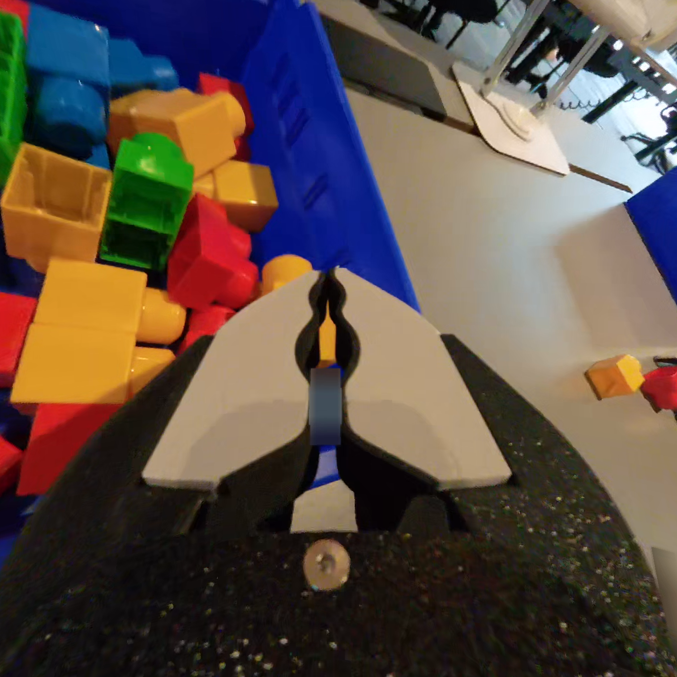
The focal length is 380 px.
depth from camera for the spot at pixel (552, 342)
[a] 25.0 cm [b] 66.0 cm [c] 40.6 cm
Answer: c
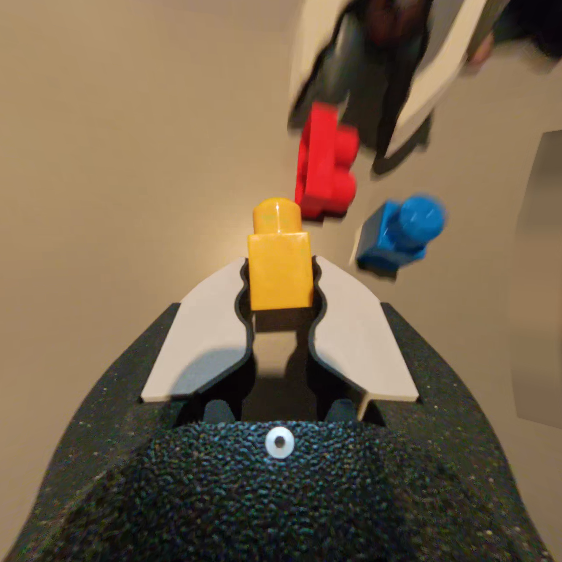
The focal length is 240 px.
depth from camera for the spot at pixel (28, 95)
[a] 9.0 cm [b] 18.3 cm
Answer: b
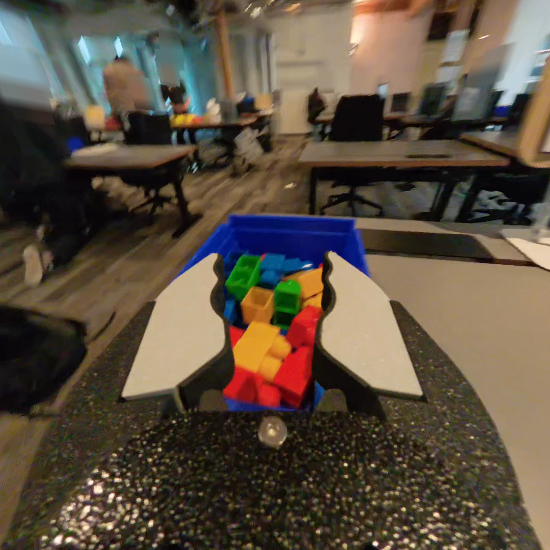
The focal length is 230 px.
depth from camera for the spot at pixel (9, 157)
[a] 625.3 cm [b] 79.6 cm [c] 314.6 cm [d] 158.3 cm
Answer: d
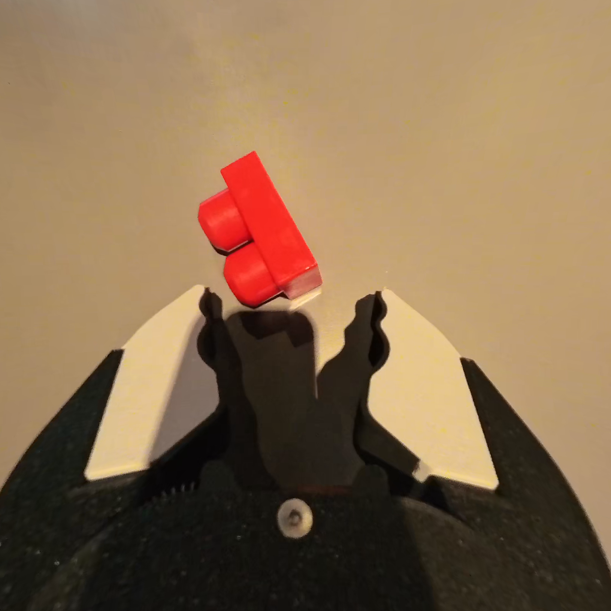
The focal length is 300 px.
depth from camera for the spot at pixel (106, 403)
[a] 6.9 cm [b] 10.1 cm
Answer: a
